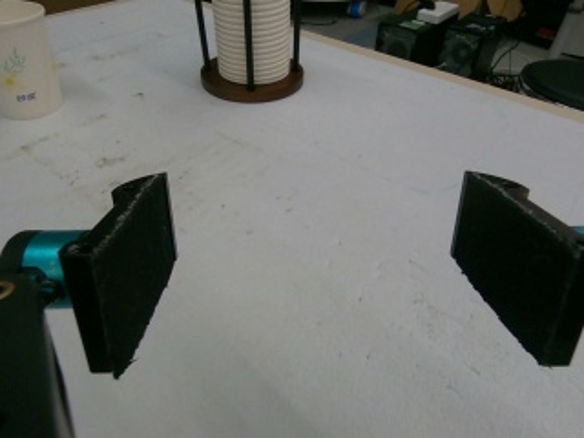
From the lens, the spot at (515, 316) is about 3.3 inches away.
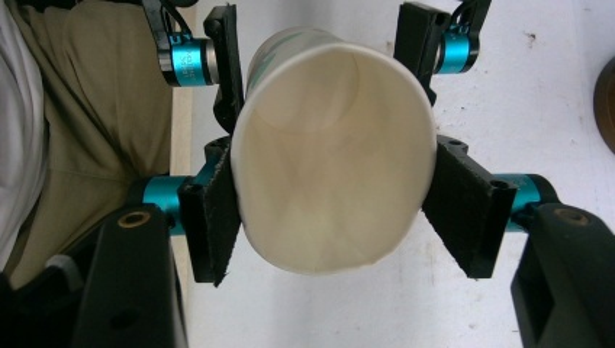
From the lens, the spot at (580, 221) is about 2.5 inches away.
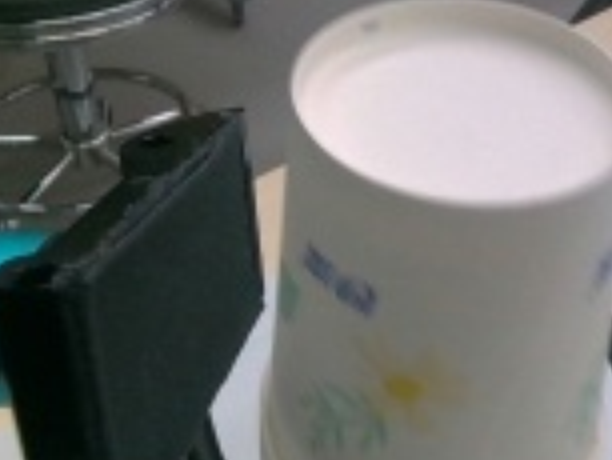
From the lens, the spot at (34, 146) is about 55.7 inches away.
